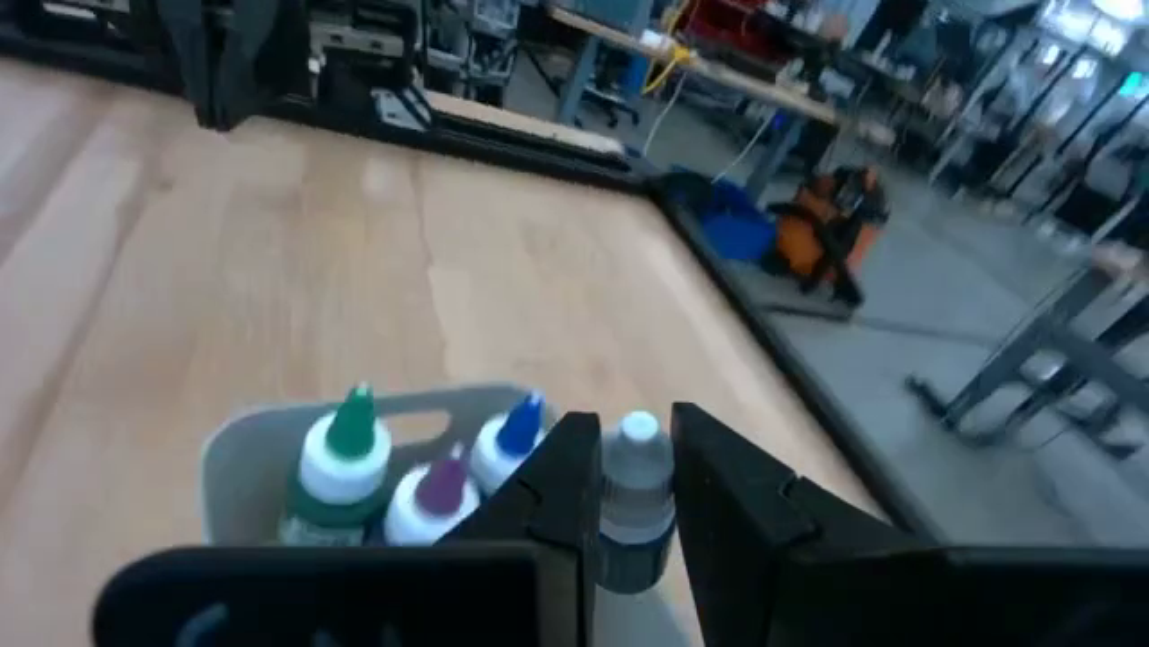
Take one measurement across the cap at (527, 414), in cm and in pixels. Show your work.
True size ≈ 2.6 cm
Edges: (508, 454), (539, 391)
Apparent size = √((539 − 508)² + (454 − 391)²) = 70 px
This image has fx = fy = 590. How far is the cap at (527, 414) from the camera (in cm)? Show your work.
Depth = focal length × true size ÷ apparent size = 590 × 2.6 ÷ 70 = 21.9 cm
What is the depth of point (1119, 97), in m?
3.989
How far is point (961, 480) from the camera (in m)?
2.059
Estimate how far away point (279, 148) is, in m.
0.505
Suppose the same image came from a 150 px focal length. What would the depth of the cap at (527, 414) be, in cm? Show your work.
Depth = focal length × true size ÷ apparent size = 150 × 2.6 ÷ 70 = 5.6 cm
